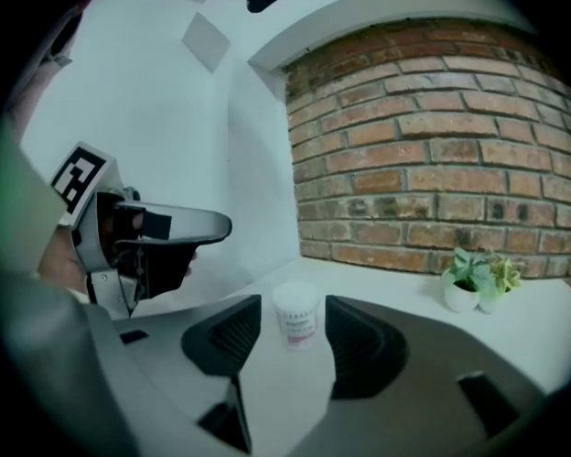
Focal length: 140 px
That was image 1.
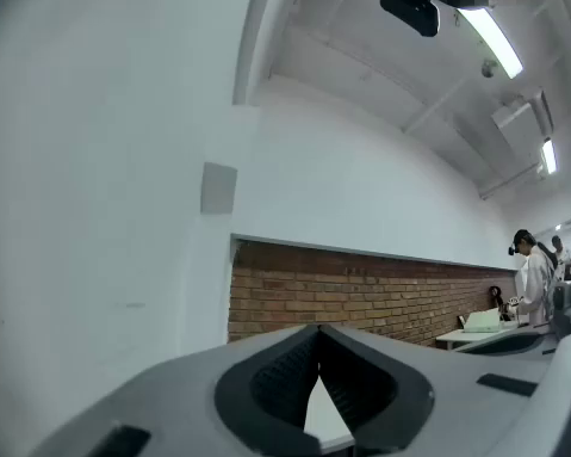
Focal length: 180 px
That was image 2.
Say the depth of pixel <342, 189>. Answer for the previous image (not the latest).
Maybe 12.5 inches.
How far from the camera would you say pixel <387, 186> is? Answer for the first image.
Maybe 9.7 inches.
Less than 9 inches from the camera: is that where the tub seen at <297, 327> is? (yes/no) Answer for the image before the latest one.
Yes
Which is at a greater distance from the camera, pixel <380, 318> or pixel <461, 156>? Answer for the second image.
Looks like pixel <461, 156>.
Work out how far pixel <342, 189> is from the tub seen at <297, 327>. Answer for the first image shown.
They're about 12.0 inches apart.
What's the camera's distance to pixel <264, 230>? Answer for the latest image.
I'd estimate 36.3 inches.
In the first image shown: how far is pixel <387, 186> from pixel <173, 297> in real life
roughly 19.3 inches
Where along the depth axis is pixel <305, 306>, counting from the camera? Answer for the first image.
Roughly 4.8 inches from the viewpoint.
